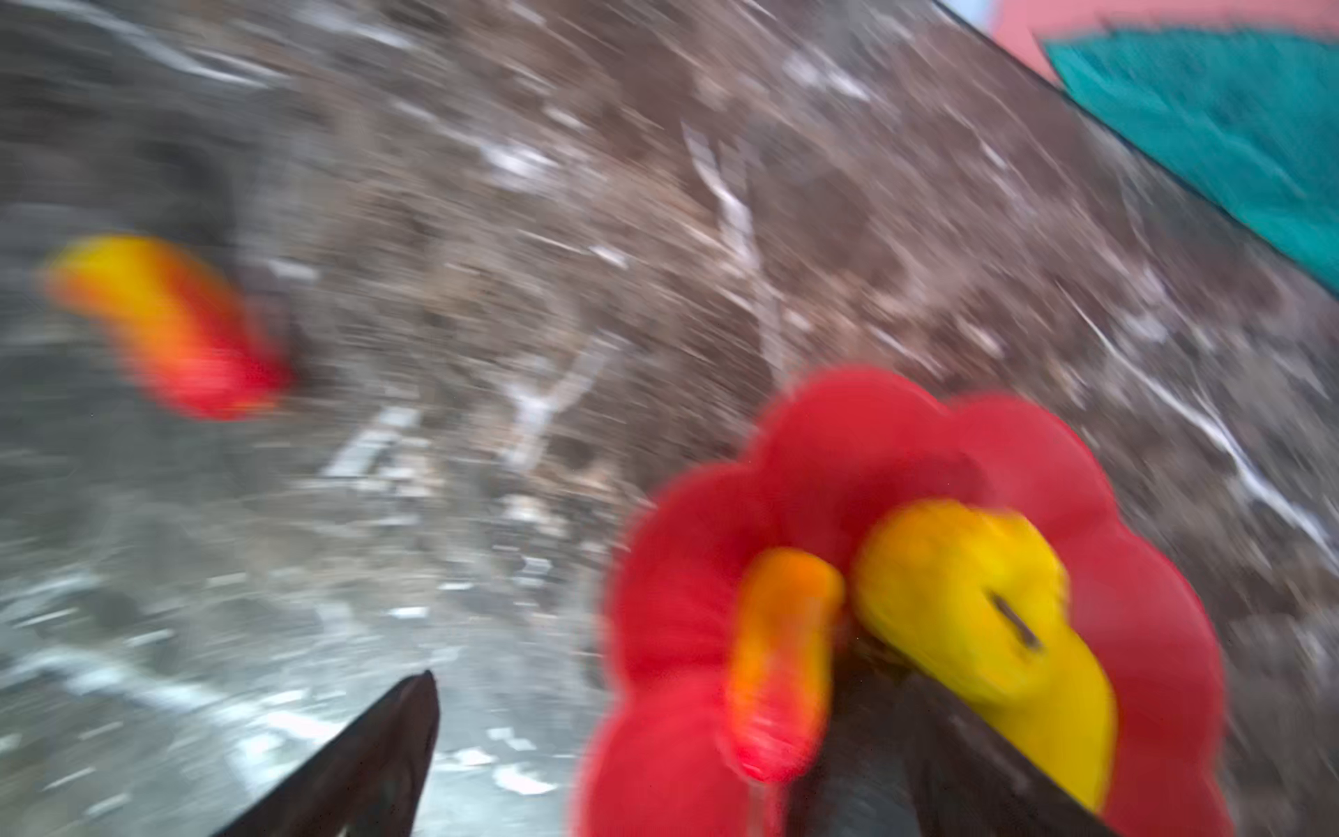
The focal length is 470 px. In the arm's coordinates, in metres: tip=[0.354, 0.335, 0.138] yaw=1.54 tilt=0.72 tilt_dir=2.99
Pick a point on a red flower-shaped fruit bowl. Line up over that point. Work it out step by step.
Red flower-shaped fruit bowl: at (858, 446)
Going straight down, the gripper lands at: (638, 636)
Gap right in the picture ≈ 0.097 m
Gap up in the picture ≈ 0.068 m
Picture right, in the arm's axes = (cos(yaw), sin(yaw)) = (cos(1.54), sin(1.54)) = (0.031, 1.000)
Picture up, in the arm's axes = (-sin(yaw), cos(yaw)) = (-1.000, 0.031)
Move = gap right × picture right + gap up × picture up = 0.097 × (0.031, 1.000) + 0.068 × (-1.000, 0.031) = (-0.065, 0.099) m
Goal = tip + move = (0.354, 0.335) + (-0.065, 0.099) = (0.289, 0.434) m
Distance to move = √((-0.065)² + 0.099²) = 0.118 m
Lined up before the move (within 0.02 m)? 0.118 ≥ 0.02, so no
